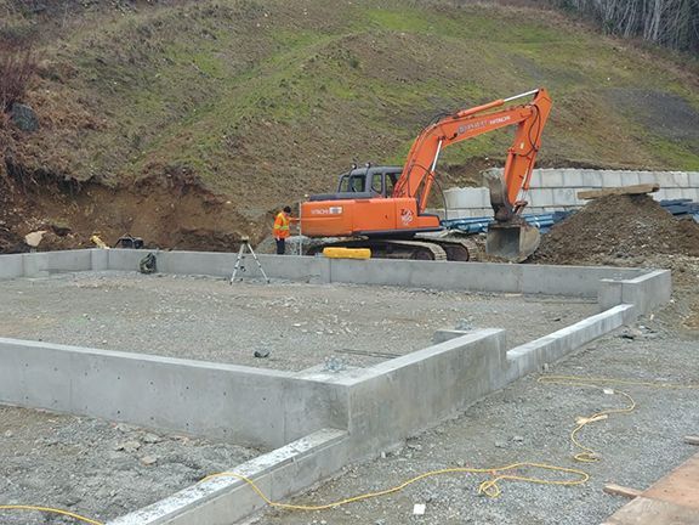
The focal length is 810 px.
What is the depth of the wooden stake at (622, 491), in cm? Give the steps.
Edge pixels: (603, 486), (639, 495)
True size ~ 22.6 cm
Size in the image = sqrt((639 - 603)**2 + (495 - 486)**2) = 37 px
Distance from the camera = focal length * true size / size in the image = 810 * 22.6 / 37 = 494.8 cm
